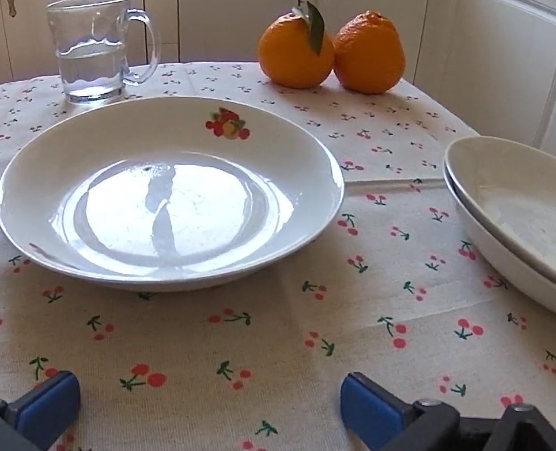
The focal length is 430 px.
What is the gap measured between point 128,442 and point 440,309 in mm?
154

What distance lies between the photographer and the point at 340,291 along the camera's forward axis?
0.199 m

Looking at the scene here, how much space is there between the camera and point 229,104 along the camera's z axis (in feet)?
0.931

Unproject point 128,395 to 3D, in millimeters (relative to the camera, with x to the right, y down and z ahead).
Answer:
(-54, 62, 141)

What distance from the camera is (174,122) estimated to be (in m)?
0.282

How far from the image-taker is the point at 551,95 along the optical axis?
0.810m

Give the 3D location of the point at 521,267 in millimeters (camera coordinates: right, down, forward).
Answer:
(121, 17, 186)

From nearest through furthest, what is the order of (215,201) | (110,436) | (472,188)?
1. (110,436)
2. (215,201)
3. (472,188)

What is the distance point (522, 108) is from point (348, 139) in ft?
2.697

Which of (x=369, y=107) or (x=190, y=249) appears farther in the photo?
(x=369, y=107)

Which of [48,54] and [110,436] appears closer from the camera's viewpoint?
[110,436]

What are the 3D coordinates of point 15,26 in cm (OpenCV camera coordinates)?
(-63.7, -53.8, 86.2)

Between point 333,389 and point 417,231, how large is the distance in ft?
0.420

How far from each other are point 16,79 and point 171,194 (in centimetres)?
101.3

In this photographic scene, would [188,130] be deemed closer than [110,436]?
No

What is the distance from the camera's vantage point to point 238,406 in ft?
0.473

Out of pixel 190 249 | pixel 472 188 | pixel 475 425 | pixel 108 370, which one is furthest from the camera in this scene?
pixel 472 188

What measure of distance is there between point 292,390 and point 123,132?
0.660ft

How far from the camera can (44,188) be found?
0.214 meters

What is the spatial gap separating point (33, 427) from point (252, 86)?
38.9cm

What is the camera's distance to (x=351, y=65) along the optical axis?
0.426 meters

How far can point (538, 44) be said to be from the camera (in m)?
0.808

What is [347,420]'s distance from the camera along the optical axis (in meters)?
0.137
